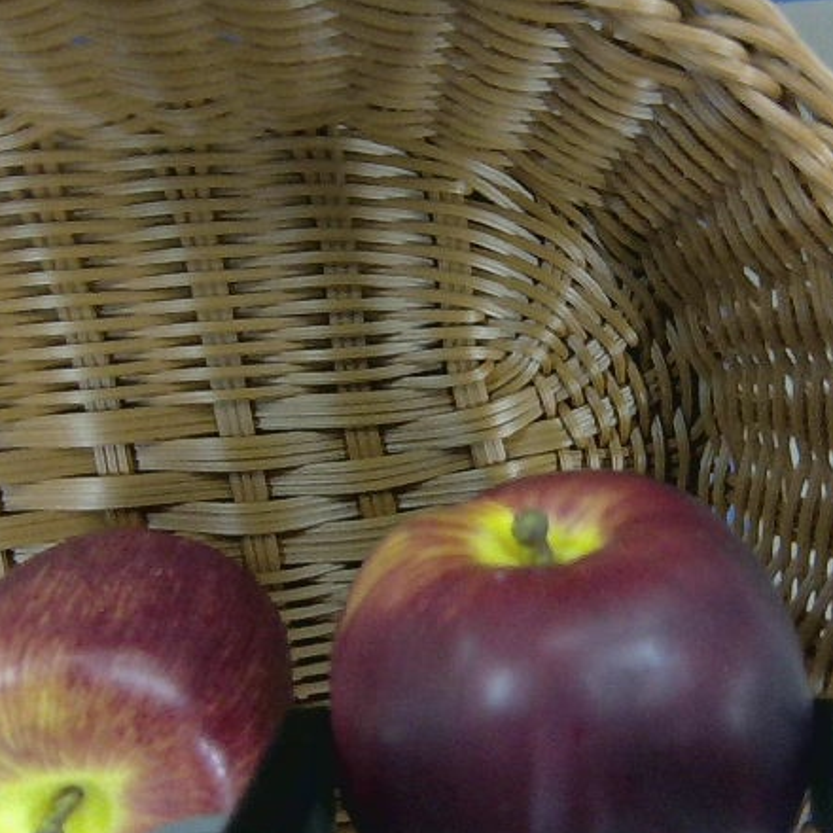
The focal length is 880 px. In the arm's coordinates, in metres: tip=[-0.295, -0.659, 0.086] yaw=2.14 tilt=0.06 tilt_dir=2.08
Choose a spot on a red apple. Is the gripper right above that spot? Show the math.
Red apple: pixel (576, 693)
Going straight down, the gripper lands at: (566, 731)
Gap right in the picture ≈ -0.003 m
Gap up in the picture ≈ 0.022 m
Picture right, in the arm's axes = (cos(yaw), sin(yaw)) = (cos(2.14), sin(2.14)) = (-0.539, 0.842)
Picture up, in the arm's axes = (-sin(yaw), cos(yaw)) = (-0.842, -0.539)
Move = gap right * picture right + gap up * picture up = -0.003 * (-0.539, 0.842) + 0.022 * (-0.842, -0.539) = (-0.017, -0.014) m
Goal = tip + move = (-0.295, -0.659) + (-0.017, -0.014) = (-0.312, -0.673) m
Distance to move = sqrt((-0.017)^2 + (-0.014)^2) = 0.022 m
Lined up (within 0.02 m)? 0.022 >= 0.02, so no
